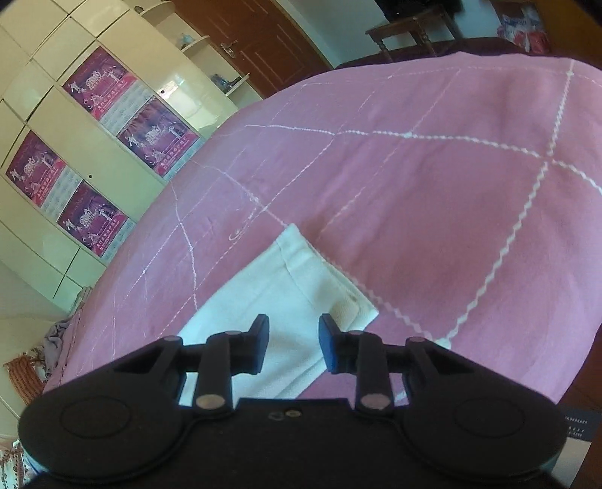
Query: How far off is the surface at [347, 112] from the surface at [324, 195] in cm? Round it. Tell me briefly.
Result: Taking depth into account, the surface at [324, 195] and the surface at [347, 112] are 19 cm apart.
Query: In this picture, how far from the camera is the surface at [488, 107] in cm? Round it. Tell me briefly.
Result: The z-distance from the camera to the surface at [488, 107] is 18 cm.
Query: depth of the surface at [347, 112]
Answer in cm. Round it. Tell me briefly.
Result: The camera sees the surface at [347, 112] at a depth of 38 cm.
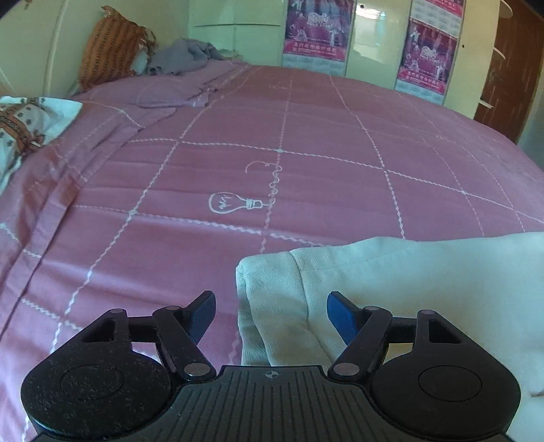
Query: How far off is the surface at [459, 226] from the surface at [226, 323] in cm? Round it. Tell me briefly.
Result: Taking depth into account, the surface at [226, 323] and the surface at [459, 226] are 31 cm apart.
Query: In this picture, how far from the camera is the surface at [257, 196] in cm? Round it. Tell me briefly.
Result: The z-distance from the camera to the surface at [257, 196] is 28 cm.
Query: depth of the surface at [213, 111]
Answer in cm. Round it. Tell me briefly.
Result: The camera sees the surface at [213, 111] at a depth of 44 cm.
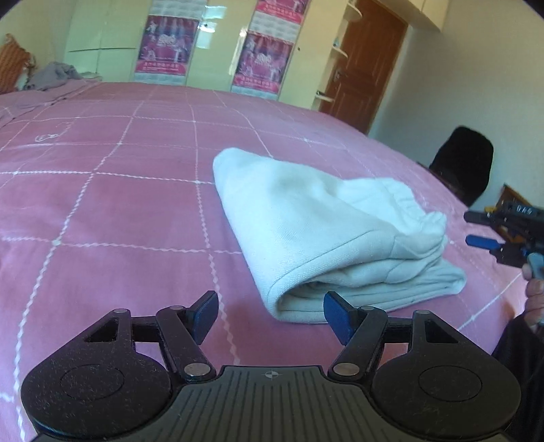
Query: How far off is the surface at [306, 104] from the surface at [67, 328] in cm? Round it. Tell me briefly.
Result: Taking depth into account, the surface at [67, 328] and the surface at [306, 104] are 235 cm apart.
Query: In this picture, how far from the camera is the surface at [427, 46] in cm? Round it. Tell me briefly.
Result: The z-distance from the camera to the surface at [427, 46] is 202 cm.
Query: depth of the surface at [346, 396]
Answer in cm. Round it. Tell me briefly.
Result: The camera sees the surface at [346, 396] at a depth of 5 cm.
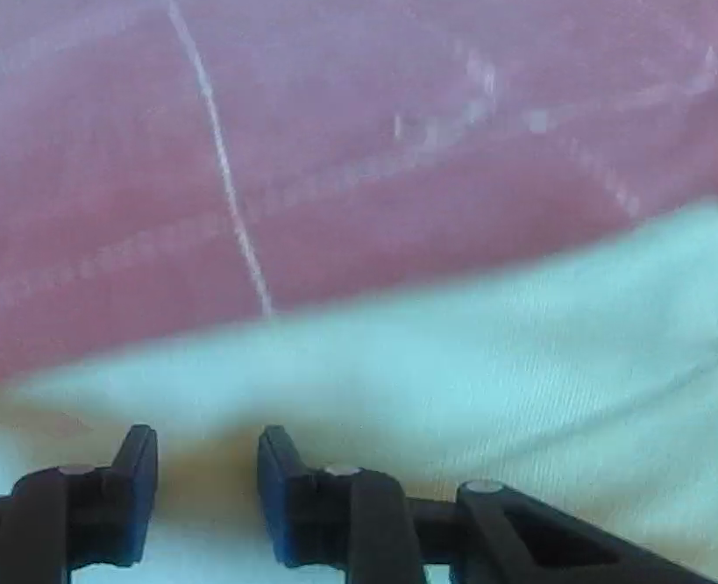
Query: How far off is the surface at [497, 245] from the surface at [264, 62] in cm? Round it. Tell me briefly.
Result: Taking depth into account, the surface at [264, 62] and the surface at [497, 245] are 21 cm apart.
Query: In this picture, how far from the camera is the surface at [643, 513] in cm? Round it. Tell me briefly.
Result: The z-distance from the camera to the surface at [643, 513] is 15 cm.
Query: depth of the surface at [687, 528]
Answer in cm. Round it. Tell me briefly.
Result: The camera sees the surface at [687, 528] at a depth of 14 cm.
